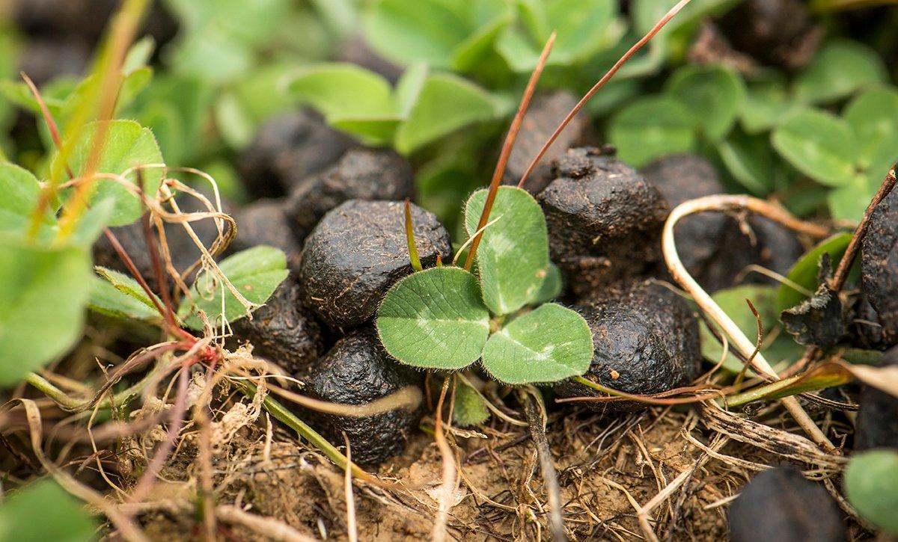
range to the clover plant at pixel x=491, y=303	8 centimeters.
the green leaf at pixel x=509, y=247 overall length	1 centimeter.
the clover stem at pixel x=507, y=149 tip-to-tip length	2 centimeters.
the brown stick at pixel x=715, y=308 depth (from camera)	9 centimeters.
